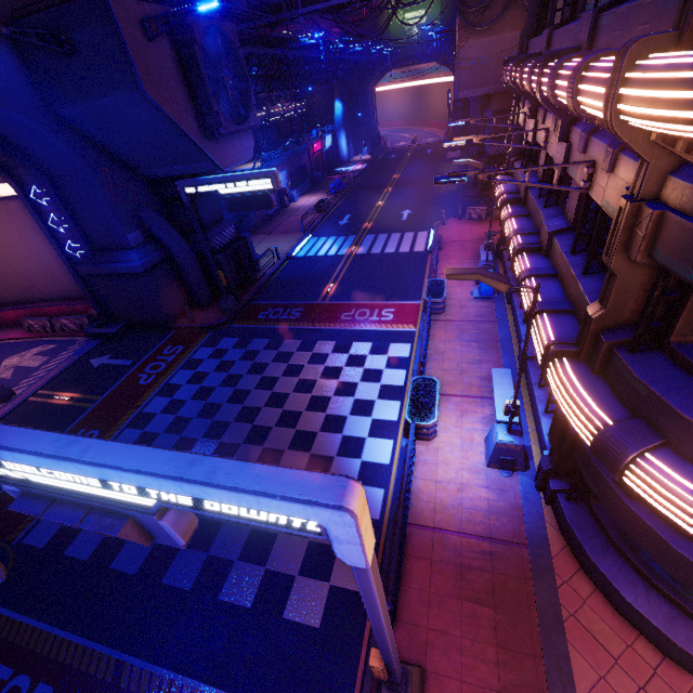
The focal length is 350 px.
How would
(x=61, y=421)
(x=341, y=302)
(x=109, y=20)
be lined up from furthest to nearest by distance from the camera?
(x=341, y=302) → (x=61, y=421) → (x=109, y=20)

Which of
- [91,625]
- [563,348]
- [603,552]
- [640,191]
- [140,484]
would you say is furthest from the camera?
[91,625]

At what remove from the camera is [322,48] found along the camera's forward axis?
2462 cm

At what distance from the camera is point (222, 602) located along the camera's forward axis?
8758 mm

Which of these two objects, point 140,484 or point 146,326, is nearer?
point 140,484

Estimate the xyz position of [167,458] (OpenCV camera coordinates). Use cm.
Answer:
(-161, 101, 311)

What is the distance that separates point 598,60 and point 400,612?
441 inches

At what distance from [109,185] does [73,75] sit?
4.65m

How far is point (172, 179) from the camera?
745 inches

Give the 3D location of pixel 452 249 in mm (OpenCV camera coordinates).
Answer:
(7046, -6468, 23125)

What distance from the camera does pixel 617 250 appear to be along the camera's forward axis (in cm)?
545

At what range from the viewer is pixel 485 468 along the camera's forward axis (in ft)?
34.0

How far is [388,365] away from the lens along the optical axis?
49.4ft

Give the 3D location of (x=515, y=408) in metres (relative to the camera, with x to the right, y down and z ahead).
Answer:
(4.66, 1.71, 9.53)

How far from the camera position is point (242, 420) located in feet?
45.0

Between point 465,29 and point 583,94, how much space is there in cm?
2645

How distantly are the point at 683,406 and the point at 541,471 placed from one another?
4.93 metres

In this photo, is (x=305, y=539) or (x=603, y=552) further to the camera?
(x=305, y=539)

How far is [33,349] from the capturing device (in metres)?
21.2

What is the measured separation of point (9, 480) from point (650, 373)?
9074 mm

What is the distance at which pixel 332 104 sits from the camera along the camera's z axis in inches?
2208

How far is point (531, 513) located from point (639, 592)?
2.46 meters
